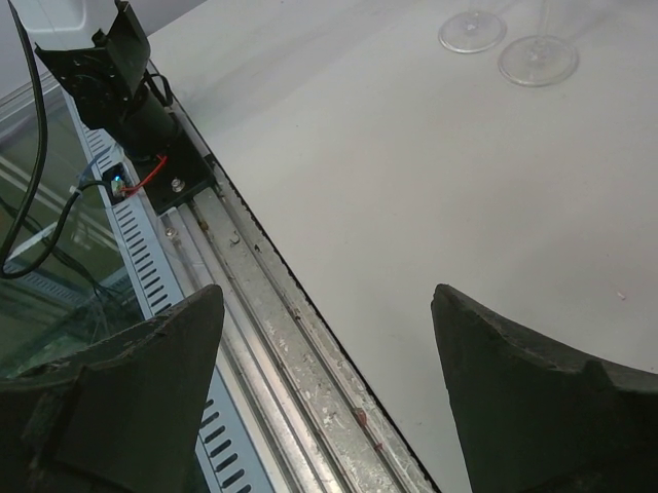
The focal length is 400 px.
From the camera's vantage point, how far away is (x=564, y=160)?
0.335 m

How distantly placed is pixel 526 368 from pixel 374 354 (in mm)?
224

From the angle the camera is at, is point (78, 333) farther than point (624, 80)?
Yes

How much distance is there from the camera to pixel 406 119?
0.397m

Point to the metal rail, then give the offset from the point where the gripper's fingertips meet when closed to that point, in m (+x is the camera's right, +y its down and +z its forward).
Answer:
(288, 339), offset (-0.033, 0.057, 0.168)

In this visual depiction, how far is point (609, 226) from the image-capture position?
300 millimetres

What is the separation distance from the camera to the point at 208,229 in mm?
392

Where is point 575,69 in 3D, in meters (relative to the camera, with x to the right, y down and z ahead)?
(0.231, -0.168, 0.378)

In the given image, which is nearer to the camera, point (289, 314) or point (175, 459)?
point (175, 459)

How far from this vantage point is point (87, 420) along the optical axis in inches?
2.54

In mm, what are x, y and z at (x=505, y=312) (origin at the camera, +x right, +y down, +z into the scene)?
(125, 48, 288)

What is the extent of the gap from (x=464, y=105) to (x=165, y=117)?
0.311m

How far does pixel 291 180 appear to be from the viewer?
0.396 m

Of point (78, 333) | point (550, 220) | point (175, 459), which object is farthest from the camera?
point (78, 333)

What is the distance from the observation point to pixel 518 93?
380mm

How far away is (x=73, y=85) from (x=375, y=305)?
1.046ft

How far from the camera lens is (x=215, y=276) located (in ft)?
1.187

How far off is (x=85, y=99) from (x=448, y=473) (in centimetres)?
41.5
